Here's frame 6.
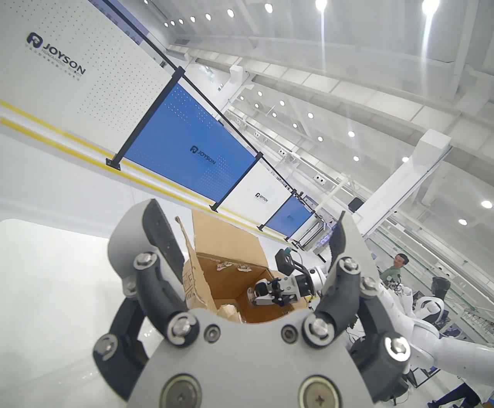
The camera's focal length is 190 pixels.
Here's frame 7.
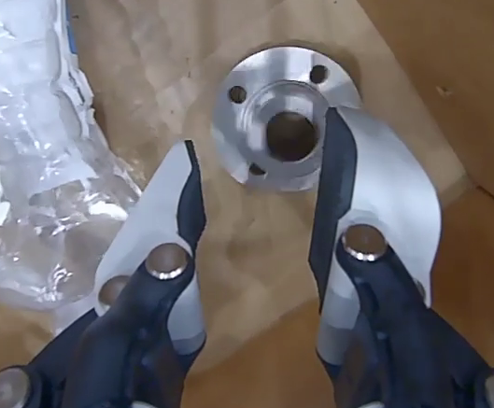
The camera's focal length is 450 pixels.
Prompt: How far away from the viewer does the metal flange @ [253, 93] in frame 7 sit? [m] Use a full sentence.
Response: The depth of the metal flange @ [253, 93] in frame 7 is 0.16 m.

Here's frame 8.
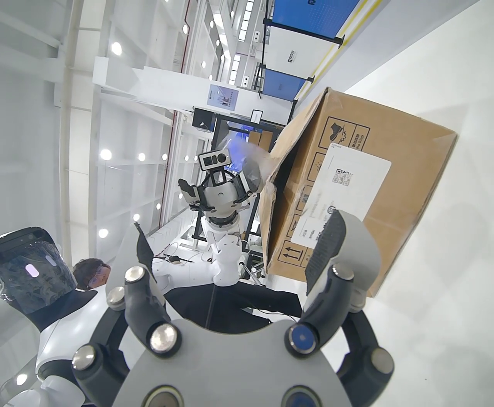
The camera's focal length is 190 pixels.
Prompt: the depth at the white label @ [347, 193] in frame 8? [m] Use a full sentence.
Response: From the lens, the white label @ [347, 193] in frame 8 is about 0.22 m away.

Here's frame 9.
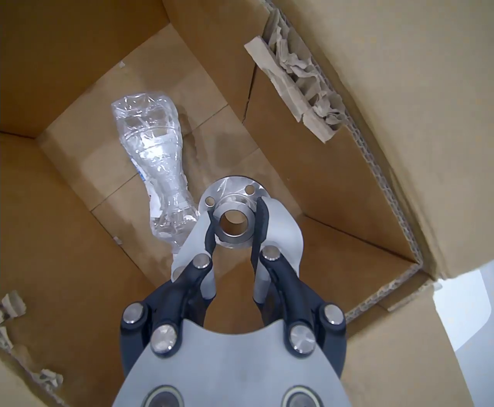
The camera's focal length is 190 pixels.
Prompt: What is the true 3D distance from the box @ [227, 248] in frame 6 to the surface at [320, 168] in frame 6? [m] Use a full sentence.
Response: The 3D distance between the box @ [227, 248] in frame 6 and the surface at [320, 168] in frame 6 comes to 9.30 m.

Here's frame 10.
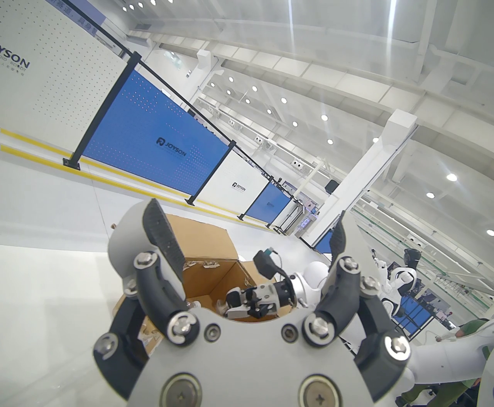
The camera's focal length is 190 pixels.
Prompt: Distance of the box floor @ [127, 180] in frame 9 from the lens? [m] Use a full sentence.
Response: From the lens, the box floor @ [127, 180] in frame 9 is about 0.22 m away.

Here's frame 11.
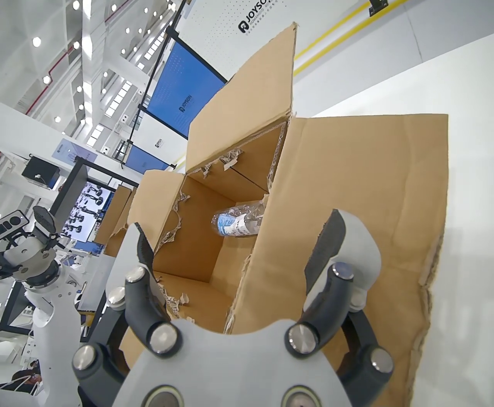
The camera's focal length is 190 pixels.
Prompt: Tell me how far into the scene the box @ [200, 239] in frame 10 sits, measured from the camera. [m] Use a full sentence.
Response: In camera coordinates, the box @ [200, 239] in frame 10 has a depth of 0.51 m.

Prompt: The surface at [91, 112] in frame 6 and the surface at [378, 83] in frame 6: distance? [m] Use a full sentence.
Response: The vector from the surface at [91, 112] in frame 6 to the surface at [378, 83] in frame 6 has a length of 8.48 m.

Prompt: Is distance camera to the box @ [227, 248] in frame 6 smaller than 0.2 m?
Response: no

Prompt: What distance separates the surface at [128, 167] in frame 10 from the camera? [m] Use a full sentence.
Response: The depth of the surface at [128, 167] in frame 10 is 1.99 m.

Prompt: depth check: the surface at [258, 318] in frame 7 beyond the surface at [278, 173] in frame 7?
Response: yes

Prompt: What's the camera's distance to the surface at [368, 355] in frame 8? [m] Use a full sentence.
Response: The range from the camera to the surface at [368, 355] in frame 8 is 0.07 m.

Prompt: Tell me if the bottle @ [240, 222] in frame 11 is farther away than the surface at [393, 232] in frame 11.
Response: yes

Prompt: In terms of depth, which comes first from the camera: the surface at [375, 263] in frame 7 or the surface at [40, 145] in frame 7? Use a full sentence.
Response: Of the surface at [375, 263] in frame 7 and the surface at [40, 145] in frame 7, nearest the camera position is the surface at [375, 263] in frame 7.

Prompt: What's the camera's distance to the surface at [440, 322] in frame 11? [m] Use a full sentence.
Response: The camera sees the surface at [440, 322] in frame 11 at a depth of 0.16 m.

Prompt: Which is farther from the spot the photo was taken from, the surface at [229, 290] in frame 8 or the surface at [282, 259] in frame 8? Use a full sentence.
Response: Given the surface at [229, 290] in frame 8 and the surface at [282, 259] in frame 8, the farther one from the lens is the surface at [229, 290] in frame 8.

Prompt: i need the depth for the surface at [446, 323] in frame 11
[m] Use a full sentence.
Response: The surface at [446, 323] in frame 11 lies at roughly 0.16 m from the camera.

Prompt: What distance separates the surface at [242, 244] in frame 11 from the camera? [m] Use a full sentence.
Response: The scene depth at the surface at [242, 244] in frame 11 is 0.43 m.

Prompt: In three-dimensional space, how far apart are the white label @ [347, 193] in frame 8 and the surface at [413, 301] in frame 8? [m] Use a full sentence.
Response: distance from the white label @ [347, 193] in frame 8 to the surface at [413, 301] in frame 8 is roughly 0.15 m

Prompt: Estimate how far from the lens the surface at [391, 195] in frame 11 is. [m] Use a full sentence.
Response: The depth of the surface at [391, 195] in frame 11 is 0.15 m.

